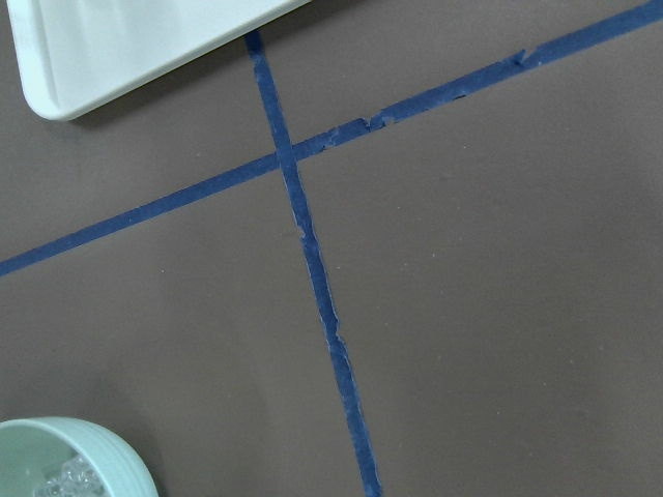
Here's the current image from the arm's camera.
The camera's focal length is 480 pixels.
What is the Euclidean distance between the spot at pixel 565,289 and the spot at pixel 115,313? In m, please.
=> Close to 0.268 meters.
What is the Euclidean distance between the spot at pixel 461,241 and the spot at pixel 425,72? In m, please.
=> Close to 0.091 meters.
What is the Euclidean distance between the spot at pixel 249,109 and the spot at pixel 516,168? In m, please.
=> Close to 0.155 meters.
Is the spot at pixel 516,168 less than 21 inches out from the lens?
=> Yep
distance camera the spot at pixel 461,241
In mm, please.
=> I'd estimate 242 millimeters.
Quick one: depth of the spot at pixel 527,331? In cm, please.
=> Its depth is about 23.1 centimeters.
